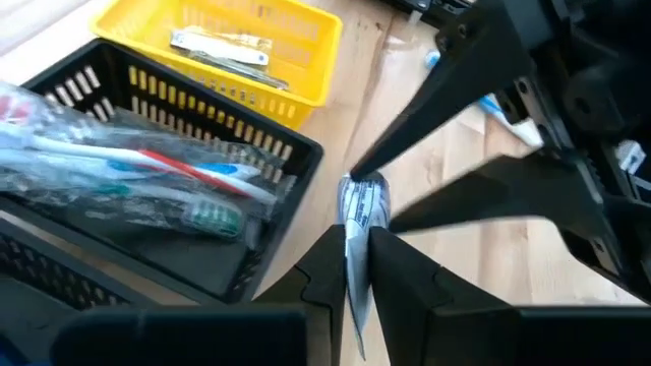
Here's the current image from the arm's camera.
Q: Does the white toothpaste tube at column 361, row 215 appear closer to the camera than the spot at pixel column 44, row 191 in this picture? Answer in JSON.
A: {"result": true}
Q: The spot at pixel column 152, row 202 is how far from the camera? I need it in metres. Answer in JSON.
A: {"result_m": 0.183}
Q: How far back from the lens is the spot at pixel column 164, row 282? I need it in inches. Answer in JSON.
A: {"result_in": 5.7}
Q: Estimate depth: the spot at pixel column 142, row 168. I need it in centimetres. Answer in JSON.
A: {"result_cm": 17.1}
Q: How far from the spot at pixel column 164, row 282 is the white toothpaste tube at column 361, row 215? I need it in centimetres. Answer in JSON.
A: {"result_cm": 9.5}
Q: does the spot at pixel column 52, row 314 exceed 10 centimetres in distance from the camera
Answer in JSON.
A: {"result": true}
